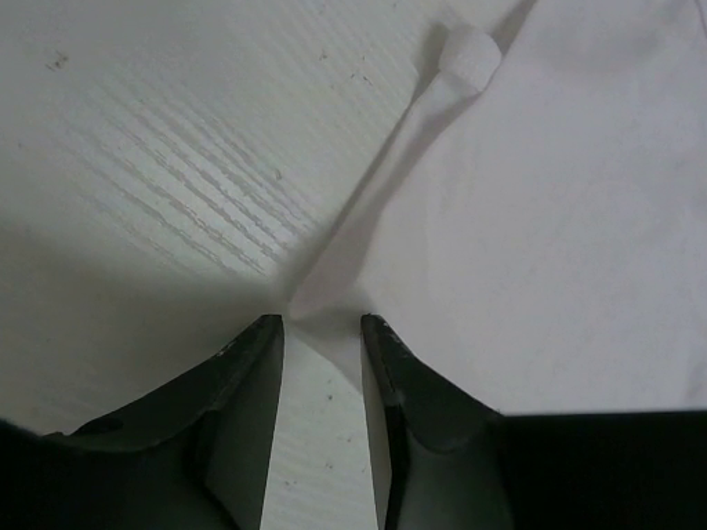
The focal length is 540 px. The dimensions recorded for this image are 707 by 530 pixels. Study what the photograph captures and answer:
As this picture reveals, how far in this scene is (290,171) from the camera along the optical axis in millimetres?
147

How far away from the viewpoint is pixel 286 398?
0.161 metres

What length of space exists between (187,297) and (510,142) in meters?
0.130

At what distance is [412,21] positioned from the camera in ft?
0.534

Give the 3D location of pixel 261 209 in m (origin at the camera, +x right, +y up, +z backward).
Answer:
(-0.025, 0.015, -0.144)

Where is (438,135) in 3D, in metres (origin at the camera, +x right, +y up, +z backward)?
(0.028, 0.042, -0.178)

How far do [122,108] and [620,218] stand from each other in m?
0.227

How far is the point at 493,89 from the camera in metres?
0.189

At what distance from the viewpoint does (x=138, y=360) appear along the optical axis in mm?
132

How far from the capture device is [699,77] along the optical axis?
0.917 ft

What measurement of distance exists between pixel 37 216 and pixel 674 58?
280mm

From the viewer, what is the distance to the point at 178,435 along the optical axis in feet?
0.221

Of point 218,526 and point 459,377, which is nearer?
point 218,526

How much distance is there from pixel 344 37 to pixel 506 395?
0.516ft

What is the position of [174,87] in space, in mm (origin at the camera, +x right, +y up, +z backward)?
(-42, 42, -125)

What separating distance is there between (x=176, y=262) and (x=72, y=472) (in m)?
0.094

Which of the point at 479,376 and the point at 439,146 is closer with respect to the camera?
the point at 439,146

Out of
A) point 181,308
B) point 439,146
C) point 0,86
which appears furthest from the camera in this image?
point 439,146

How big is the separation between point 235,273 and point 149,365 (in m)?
0.032

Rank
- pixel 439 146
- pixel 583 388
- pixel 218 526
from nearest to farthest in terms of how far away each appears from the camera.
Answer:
pixel 218 526
pixel 439 146
pixel 583 388

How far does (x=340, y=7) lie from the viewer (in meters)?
0.147

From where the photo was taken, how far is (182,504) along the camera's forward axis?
0.066m

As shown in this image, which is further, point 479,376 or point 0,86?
point 479,376
